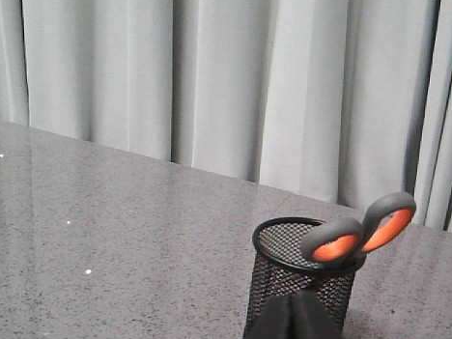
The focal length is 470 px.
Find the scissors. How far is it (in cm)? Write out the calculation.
Pixel: (340, 241)
Edge pixels: (304, 257), (415, 207)
Apparent size = sqrt((415 - 304)^2 + (257 - 207)^2) = 122 px
True size ≈ 7.8 cm
Depth = focal length * true size / apparent size = 470 * 7.8 / 122 = 30.0 cm
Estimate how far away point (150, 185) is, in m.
0.679
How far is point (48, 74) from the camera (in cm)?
79.4
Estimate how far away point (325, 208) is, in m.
0.708
